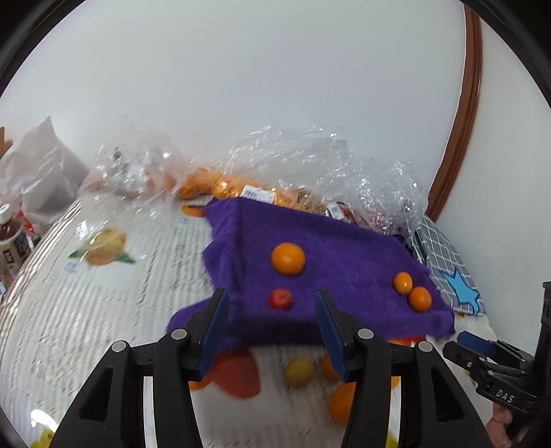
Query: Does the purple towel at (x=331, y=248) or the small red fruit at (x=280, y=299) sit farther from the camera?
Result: Farther: the purple towel
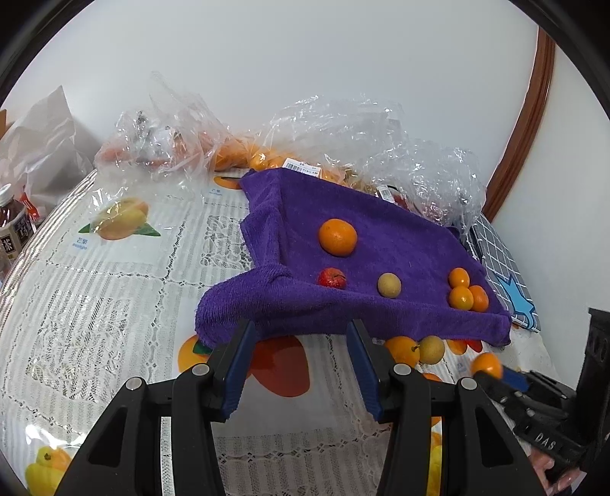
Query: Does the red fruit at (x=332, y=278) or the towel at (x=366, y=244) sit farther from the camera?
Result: Farther: the towel
